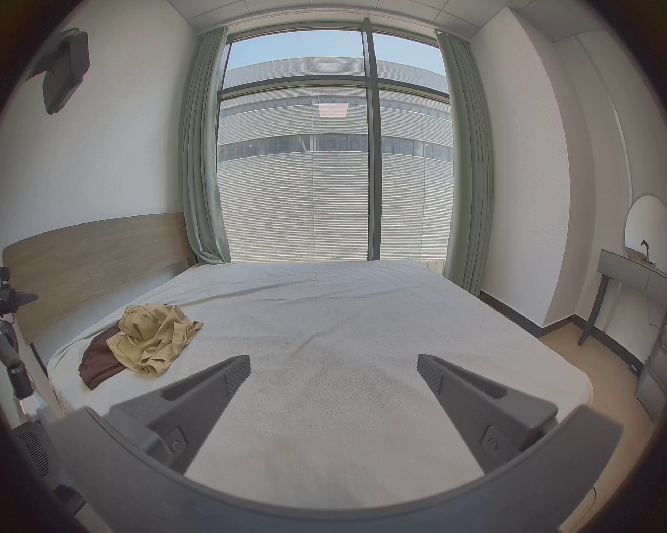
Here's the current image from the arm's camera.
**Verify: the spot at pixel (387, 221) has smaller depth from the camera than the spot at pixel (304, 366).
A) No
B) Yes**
A) No

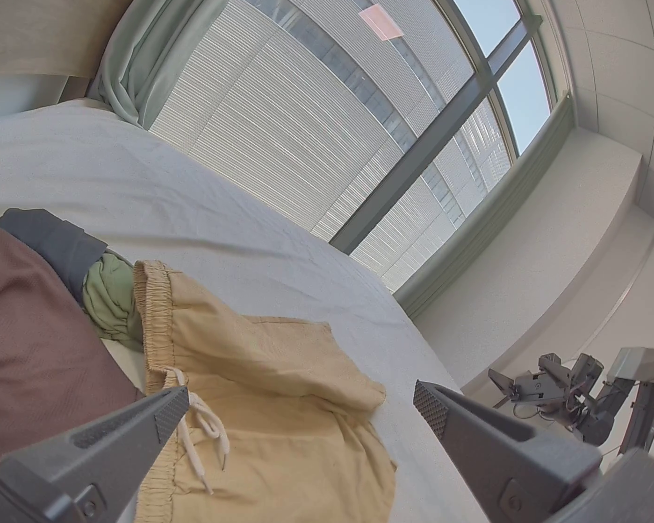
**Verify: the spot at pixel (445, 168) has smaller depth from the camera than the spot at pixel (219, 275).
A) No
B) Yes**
A) No

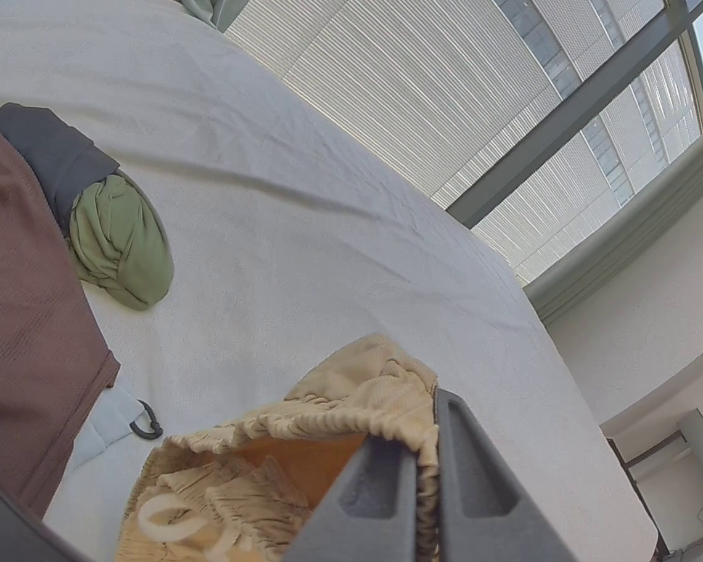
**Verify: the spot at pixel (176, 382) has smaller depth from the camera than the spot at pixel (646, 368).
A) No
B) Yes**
B) Yes

